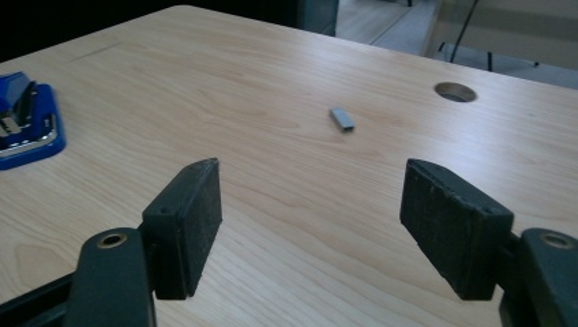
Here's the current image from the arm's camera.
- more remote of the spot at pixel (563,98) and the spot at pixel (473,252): the spot at pixel (563,98)
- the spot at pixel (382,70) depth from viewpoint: 403 millimeters
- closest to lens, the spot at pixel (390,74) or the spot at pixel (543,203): the spot at pixel (543,203)
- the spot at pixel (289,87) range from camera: 366 millimeters
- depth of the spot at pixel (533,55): 1082 millimeters
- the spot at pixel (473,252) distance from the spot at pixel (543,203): 235 millimeters
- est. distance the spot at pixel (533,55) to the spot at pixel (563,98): 981 millimeters
